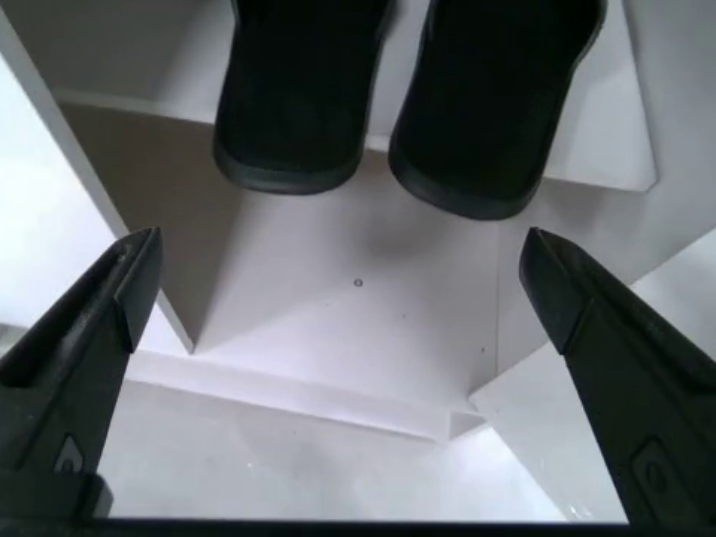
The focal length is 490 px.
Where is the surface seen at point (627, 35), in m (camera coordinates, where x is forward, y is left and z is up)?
(0.275, -0.144, 0.126)

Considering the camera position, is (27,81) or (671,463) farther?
(27,81)

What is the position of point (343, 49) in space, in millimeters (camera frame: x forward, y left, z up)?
(215, 7, 97)

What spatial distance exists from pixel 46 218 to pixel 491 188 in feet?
0.650

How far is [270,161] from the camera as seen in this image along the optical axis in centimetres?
19.5

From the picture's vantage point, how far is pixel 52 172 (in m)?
0.172

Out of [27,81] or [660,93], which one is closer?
[27,81]

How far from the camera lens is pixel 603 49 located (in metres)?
0.270

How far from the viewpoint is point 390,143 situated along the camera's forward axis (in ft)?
0.735

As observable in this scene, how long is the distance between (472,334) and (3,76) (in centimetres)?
34.6

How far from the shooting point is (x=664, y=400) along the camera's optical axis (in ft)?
0.271

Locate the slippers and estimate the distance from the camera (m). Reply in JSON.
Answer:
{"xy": [472, 112], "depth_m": 0.224}

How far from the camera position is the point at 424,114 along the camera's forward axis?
0.221m

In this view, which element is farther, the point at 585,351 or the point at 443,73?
the point at 443,73

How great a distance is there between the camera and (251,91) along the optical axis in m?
0.203

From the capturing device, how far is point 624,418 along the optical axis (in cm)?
9.4

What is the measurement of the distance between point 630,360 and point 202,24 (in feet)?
0.737
